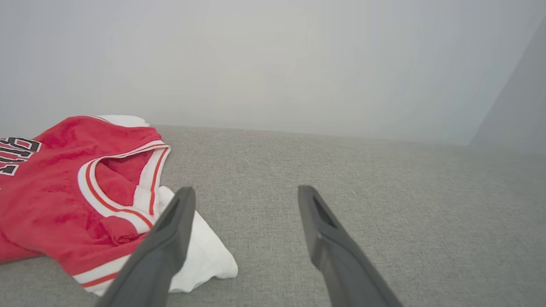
<question>How far away from the viewer does the point at (144, 167) sit in centimeters? A rough figure will do.</question>
<answer>30</answer>
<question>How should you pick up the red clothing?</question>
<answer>Pinch a fold of the fabric and lift slowly.</answer>
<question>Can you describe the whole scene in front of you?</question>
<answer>My two dark gripper fingers reach up from the bottom of the view over a grey, textured surface. On the left is a crumpled red top with white and red striped edging and dark lettering, with white fabric next to it. The right side of the surface is empty, and a plain pale wall stands behind.</answer>
<question>Which object has the greater depth, the jersey at pixel (44, 200) or the point at (399, 228)?</question>
<answer>point at (399, 228)</answer>
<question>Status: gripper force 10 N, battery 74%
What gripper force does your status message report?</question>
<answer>10 N</answer>
<question>nearer the camera? the point at (290, 263) or the point at (127, 34)</question>
<answer>point at (290, 263)</answer>
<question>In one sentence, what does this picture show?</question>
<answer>A red sports top with white trim lies beside some white fabric on a grey textured surface, with two dark gripper fingers in the foreground.</answer>
<question>Judging by depth only, is the point at (323, 52) nearer to the viewer than the point at (170, 134)?</question>
<answer>No.</answer>
